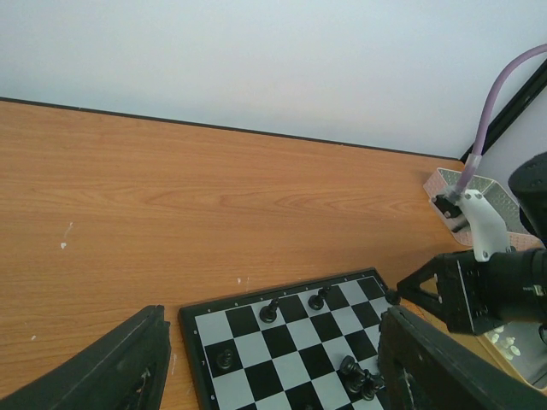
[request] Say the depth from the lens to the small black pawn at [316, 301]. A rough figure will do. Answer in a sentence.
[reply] The depth is 40 cm.
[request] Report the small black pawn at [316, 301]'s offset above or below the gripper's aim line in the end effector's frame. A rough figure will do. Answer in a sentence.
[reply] It's 20 cm down in the gripper's frame.
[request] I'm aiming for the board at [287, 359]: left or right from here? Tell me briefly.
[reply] Right, as far as I can tell.
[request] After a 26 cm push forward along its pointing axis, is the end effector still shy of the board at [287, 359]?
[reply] nope
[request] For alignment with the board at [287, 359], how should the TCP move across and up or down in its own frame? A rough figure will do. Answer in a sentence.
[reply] Move the gripper 1 cm right and 22 cm down.
